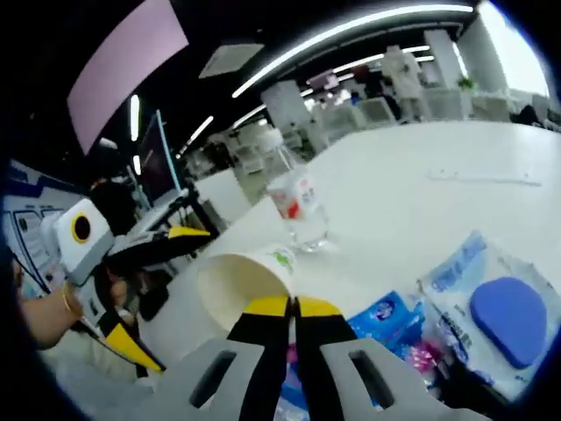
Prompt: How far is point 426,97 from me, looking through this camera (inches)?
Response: The z-distance from the camera to point 426,97 is 51.9 inches.

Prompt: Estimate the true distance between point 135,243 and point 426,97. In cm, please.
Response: The distance of point 135,243 from point 426,97 is about 242.9 centimeters.

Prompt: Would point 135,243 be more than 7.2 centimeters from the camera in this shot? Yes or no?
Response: Yes.

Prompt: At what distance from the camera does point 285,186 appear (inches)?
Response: The distance between the lens and point 285,186 is 8.7 inches.

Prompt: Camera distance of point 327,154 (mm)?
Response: Along the camera's viewing axis, point 327,154 is 718 millimeters out.

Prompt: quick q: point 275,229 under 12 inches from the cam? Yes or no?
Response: No.

